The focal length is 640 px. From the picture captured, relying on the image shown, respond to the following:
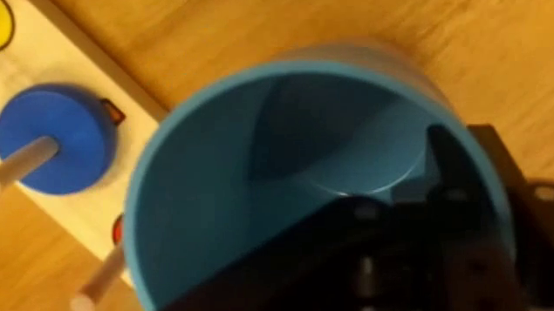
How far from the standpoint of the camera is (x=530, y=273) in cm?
12.5

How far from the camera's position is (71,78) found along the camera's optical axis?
0.743 ft

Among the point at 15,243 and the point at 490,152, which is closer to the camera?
the point at 490,152

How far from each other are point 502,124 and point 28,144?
15.7cm

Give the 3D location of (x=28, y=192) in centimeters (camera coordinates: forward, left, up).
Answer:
(24.8, 8.9, -1.3)

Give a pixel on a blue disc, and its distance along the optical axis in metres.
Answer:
(75,140), 0.226 metres

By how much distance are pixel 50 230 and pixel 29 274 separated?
0.90 inches

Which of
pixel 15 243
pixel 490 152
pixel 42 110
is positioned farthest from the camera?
pixel 15 243

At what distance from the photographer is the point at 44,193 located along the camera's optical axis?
0.806ft

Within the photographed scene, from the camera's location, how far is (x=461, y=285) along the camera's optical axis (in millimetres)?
92

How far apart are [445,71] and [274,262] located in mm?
125

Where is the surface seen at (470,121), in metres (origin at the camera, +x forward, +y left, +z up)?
(0.213, -0.066, 0.011)

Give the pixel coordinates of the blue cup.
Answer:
[203, 178]

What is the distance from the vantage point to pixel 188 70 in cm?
22.5

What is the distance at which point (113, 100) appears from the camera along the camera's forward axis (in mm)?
227

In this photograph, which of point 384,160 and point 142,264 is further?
point 384,160

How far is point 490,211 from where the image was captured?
0.414 ft

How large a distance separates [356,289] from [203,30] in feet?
0.412

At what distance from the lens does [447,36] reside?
0.669 ft
